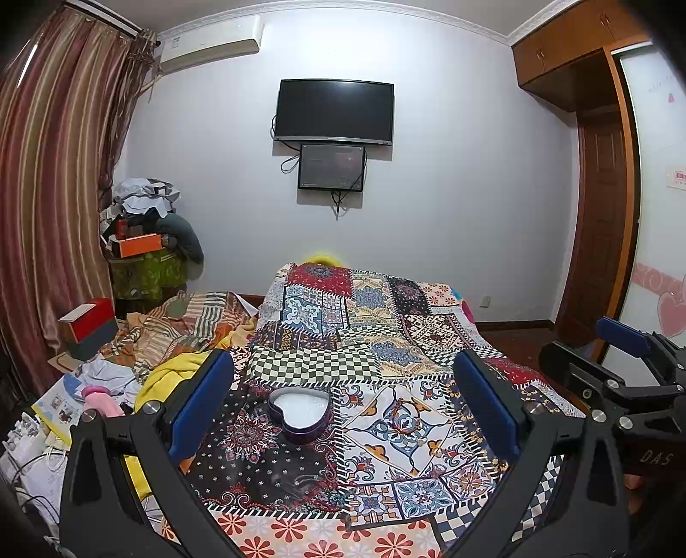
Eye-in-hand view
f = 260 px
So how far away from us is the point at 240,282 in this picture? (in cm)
177.3 cm
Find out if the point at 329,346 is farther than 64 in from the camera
no
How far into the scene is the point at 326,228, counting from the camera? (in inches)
66.1 in
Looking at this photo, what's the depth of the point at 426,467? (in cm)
28.6 cm
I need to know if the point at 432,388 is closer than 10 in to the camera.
no
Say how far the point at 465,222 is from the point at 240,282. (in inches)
64.4 in
